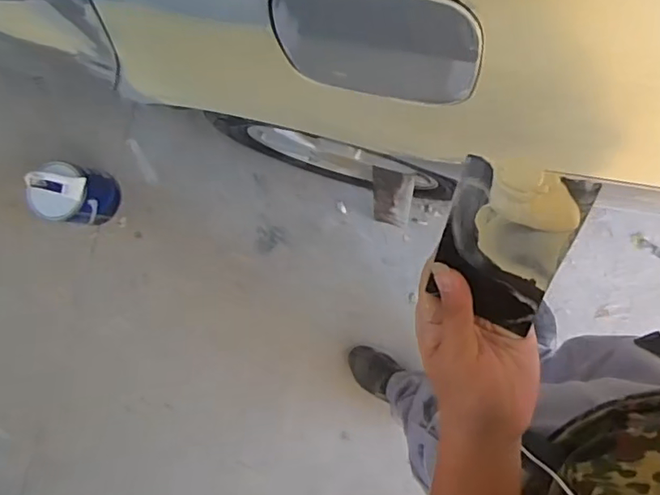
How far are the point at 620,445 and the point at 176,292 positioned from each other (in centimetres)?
129.3

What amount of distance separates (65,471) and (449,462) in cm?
140.2

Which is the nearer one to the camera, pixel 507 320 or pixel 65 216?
pixel 507 320

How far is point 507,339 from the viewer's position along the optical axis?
35.8 cm

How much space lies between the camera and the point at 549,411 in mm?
541

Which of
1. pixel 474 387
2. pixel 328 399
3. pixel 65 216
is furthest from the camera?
pixel 328 399

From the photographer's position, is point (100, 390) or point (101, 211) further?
point (100, 390)

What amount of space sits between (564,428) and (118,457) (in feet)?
4.292

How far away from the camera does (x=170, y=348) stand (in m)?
1.538

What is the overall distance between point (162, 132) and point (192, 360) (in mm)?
621

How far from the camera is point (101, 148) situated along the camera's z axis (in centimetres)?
140.4

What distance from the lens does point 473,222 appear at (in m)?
0.308

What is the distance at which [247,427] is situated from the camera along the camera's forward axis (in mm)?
1503

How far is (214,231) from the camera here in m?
1.555

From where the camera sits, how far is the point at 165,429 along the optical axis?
1.525 meters

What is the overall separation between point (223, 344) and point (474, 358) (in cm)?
124.9

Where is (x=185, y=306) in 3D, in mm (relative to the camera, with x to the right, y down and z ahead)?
(-387, 156, 1527)

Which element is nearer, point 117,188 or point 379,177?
point 379,177

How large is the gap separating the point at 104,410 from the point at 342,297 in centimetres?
69.3

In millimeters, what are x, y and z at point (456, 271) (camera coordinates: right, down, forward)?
(80, 15, 330)

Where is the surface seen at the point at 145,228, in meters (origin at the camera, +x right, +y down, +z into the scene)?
(-0.482, -0.056, 1.480)

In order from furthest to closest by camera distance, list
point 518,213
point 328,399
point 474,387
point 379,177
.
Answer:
point 328,399 > point 379,177 > point 474,387 > point 518,213

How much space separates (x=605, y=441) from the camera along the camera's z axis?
419mm
